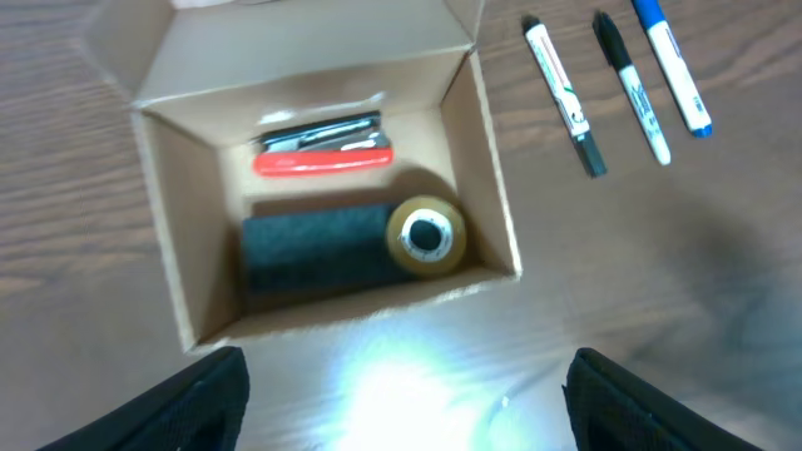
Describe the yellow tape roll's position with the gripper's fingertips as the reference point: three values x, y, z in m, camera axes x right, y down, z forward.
(0.018, -0.024, 0.194)
